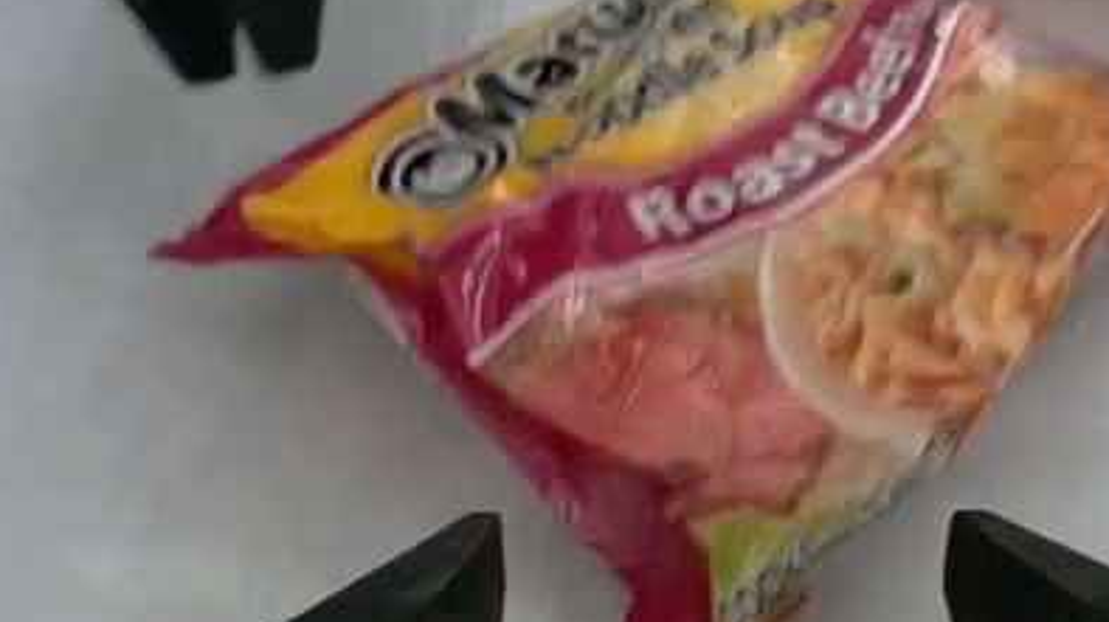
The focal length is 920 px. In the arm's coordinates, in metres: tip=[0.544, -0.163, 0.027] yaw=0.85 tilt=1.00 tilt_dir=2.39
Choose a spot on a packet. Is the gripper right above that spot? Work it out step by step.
Packet: at (727, 226)
Spot straight below the gripper: (733, 566)
Error right in the image ≈ -0.001 m
Error up in the image ≈ 0.042 m
Image right, in the arm's axes = (cos(yaw), sin(yaw)) = (cos(0.85), sin(0.85)) = (0.660, 0.751)
Image up, in the arm's axes = (-sin(yaw), cos(yaw)) = (-0.751, 0.660)
Move = error right × image right + error up × image up = -0.001 × (0.660, 0.751) + 0.042 × (-0.751, 0.660) = (-0.032, 0.027) m
New position = tip + move = (0.544, -0.163) + (-0.032, 0.027) = (0.512, -0.136) m
Distance to move = √((-0.032)² + 0.027²) = 0.042 m
Lined up (within 0.02 m)? 0.042 ≥ 0.02, so no
